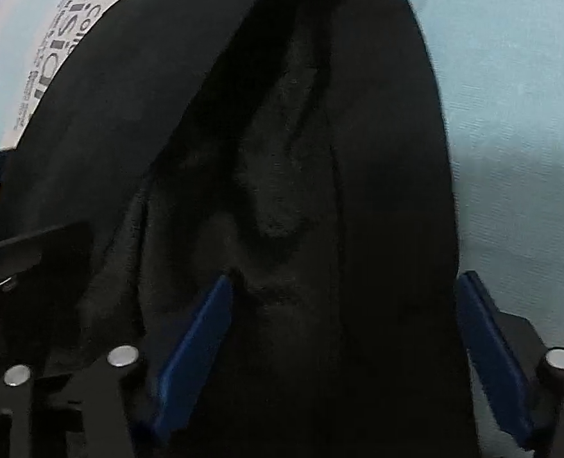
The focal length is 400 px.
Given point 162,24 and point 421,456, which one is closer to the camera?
point 421,456

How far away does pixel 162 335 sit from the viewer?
85mm

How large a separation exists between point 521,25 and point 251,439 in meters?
0.196

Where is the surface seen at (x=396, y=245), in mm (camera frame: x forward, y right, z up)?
(120, 35, -6)

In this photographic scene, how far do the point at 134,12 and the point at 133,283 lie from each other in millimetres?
114

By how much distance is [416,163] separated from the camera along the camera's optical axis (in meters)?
0.125

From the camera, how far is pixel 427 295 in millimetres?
115

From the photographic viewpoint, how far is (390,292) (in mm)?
116

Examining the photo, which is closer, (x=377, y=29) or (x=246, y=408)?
(x=246, y=408)

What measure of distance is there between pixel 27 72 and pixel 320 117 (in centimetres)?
31.1

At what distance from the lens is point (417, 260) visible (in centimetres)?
11.8

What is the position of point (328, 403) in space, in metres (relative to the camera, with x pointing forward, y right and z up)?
(0.108, 0.012, -0.052)

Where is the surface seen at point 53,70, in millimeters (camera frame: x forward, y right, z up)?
(260, -188, 116)

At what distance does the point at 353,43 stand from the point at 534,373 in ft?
0.404

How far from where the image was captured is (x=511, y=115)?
132 millimetres

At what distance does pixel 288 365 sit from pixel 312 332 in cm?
1.2

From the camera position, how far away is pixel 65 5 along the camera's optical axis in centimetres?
28.8

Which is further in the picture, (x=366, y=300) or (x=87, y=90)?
(x=87, y=90)

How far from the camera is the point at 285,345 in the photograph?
4.53 inches

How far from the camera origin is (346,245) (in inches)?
4.76

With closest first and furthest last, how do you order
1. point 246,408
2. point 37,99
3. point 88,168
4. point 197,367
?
1. point 197,367
2. point 246,408
3. point 88,168
4. point 37,99

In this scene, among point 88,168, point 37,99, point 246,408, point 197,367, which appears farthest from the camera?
point 37,99
